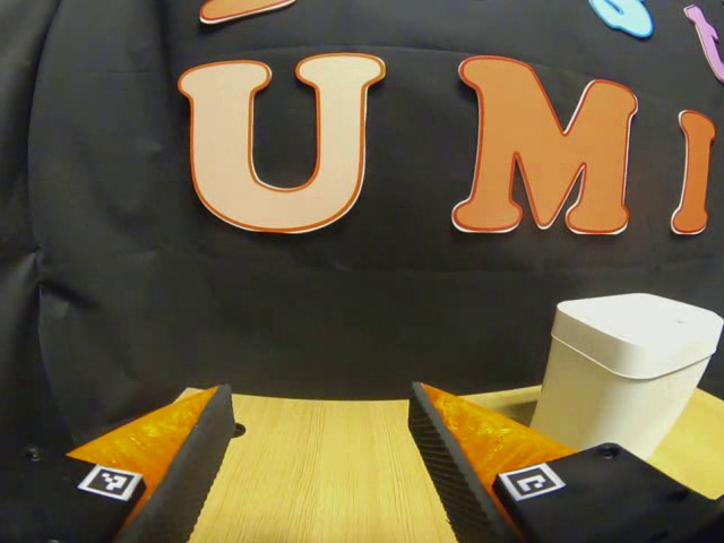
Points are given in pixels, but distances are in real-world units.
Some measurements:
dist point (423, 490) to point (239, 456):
11.1 inches.
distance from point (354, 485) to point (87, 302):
20.0 inches.
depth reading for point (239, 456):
18.7 inches.
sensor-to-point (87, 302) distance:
17.7 inches.
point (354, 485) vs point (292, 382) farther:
Point (292, 382).
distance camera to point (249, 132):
19.4 inches.
